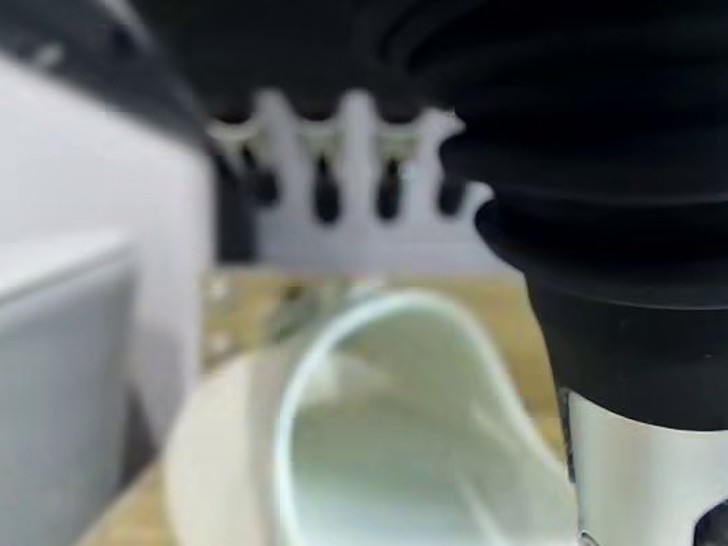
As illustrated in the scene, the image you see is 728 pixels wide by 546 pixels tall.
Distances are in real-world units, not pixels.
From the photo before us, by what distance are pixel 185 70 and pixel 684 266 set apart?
0.105 metres

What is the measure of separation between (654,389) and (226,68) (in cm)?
10.9

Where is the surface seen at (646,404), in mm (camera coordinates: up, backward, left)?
(-24, -76, -52)

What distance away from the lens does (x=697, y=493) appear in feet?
0.253

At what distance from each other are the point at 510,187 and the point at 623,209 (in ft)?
0.056

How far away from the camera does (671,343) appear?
0.231 ft

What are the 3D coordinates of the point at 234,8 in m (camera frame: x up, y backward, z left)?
(0.045, -0.077, 0.022)

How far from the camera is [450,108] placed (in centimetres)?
7.6

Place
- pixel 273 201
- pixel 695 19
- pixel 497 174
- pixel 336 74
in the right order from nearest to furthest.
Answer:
pixel 695 19
pixel 497 174
pixel 336 74
pixel 273 201

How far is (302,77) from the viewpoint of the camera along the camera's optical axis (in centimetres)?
9.7

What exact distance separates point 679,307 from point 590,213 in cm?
1.9

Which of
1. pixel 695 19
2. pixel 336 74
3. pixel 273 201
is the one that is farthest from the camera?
pixel 273 201

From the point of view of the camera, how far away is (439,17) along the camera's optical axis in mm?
65

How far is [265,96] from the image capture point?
10.9 cm

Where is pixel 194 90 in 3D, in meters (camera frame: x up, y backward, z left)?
(0.045, -0.110, 0.042)

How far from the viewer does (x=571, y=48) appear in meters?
0.057

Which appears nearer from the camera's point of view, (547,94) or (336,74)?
(547,94)

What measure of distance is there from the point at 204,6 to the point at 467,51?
0.156ft

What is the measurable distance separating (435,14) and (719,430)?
8.5 cm

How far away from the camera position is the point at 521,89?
64 mm

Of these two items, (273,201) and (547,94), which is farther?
(273,201)

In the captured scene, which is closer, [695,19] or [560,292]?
[695,19]

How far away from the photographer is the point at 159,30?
88 millimetres
